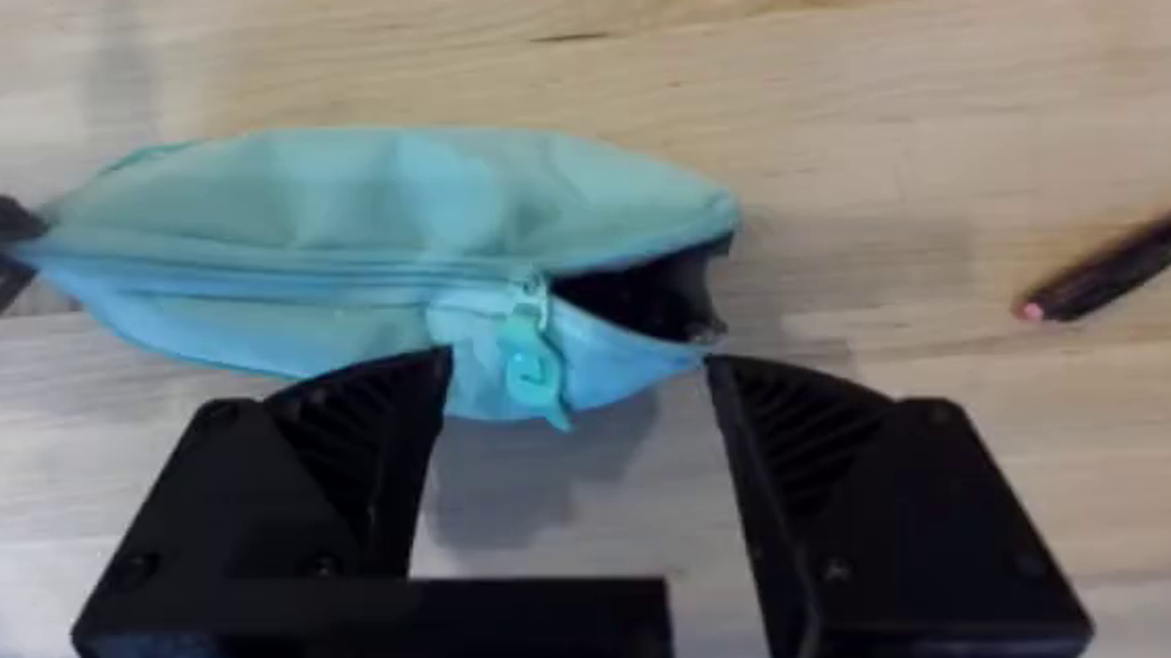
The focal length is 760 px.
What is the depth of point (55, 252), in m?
0.205
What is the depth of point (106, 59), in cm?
30.9
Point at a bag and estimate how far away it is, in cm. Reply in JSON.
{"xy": [293, 252], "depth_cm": 22.0}
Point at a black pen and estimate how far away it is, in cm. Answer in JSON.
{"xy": [1136, 258], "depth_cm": 27.6}
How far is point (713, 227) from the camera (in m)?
0.224
